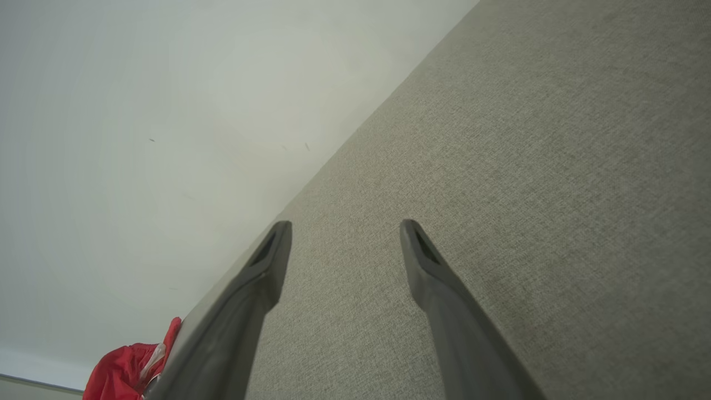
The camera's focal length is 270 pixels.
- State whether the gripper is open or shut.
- Open
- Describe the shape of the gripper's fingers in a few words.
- Long and tapered
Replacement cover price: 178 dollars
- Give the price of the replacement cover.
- 178 dollars
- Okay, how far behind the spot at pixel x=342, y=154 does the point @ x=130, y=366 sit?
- 7.0 centimetres
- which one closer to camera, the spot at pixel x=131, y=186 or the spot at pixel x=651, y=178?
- the spot at pixel x=651, y=178
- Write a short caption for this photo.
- Gripper over a grey fabric surface
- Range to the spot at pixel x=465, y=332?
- 6.4 centimetres
